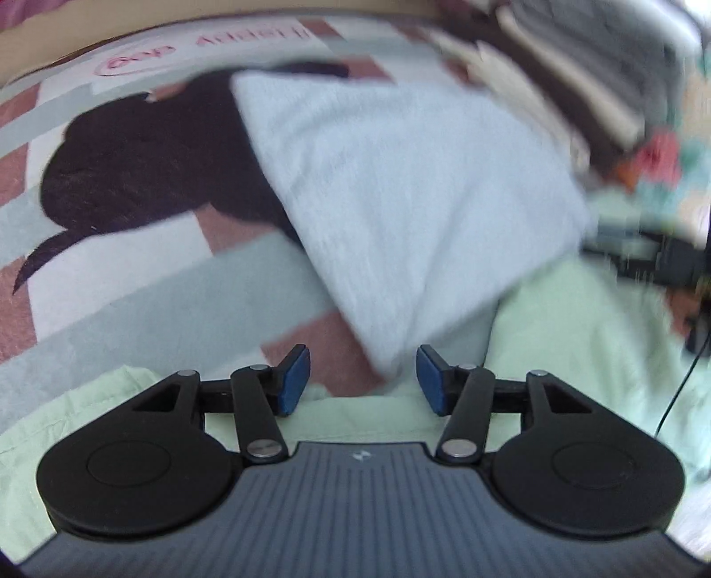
Determine the additional camera distance of the spot at column 551, row 258 over the spot at column 192, row 146. (in cm) Use a full sentence.
The spot at column 551, row 258 is more remote from the camera than the spot at column 192, row 146 by 3.8 cm.
Find out if the spot at column 184, row 157 is farther than 10 cm from the camera
Yes
Between the spot at column 399, row 341 and the spot at column 386, row 52, which is at greater depth? Use a full sentence.
Seen from the camera, of the spot at column 399, row 341 and the spot at column 386, row 52 the further one is the spot at column 386, row 52.
